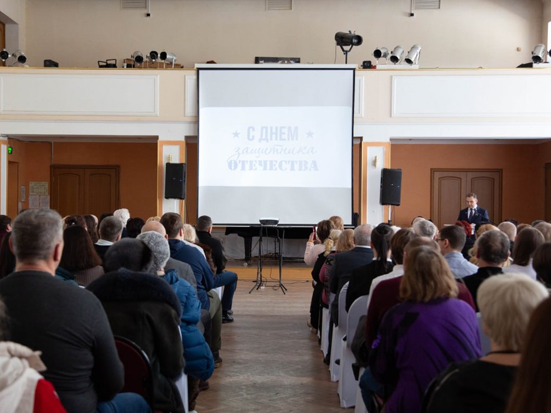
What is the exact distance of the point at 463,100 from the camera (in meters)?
10.2

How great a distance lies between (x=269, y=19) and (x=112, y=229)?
29.9ft

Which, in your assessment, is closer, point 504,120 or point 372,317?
point 372,317

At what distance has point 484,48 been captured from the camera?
12.5 m

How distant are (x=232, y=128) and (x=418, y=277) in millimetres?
8148

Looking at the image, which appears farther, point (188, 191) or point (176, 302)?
point (188, 191)

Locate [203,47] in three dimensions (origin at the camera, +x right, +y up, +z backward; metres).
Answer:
(-1.52, 3.36, -12.64)

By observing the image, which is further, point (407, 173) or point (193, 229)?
point (407, 173)

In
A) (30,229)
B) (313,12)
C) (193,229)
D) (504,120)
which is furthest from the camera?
(313,12)

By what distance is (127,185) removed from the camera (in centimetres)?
1303

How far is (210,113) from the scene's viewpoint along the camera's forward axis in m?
10.3

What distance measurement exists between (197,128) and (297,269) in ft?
9.81

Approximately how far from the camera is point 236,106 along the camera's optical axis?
10214 mm

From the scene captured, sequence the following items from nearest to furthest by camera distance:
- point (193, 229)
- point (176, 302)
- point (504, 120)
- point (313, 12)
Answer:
point (176, 302) < point (193, 229) < point (504, 120) < point (313, 12)

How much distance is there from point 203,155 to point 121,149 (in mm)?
3557

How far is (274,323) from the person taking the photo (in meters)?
6.50

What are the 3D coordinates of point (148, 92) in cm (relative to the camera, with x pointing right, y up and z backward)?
(-220, 198, -1044)

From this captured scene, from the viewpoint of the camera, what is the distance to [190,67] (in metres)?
12.7

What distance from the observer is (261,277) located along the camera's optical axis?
9.36 m

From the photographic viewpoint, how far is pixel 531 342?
1116 millimetres

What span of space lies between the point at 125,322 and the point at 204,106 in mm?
8067

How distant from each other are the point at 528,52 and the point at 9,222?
10814 millimetres

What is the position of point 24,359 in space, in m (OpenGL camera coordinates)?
(-0.60, -0.37, -1.44)
